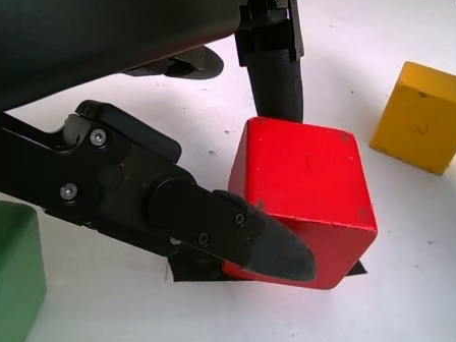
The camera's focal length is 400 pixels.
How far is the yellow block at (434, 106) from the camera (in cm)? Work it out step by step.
True span ≈ 6.1 cm
Edges: (410, 163), (448, 73)
Span in the image = √((448 - 410)² + (163 - 73)²) = 98 px
Depth = focal length · true span / span in the image = 400 · 6.1 / 98 = 24.9 cm
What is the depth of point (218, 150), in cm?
22.6
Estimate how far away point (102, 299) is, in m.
0.147
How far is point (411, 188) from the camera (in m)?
0.232
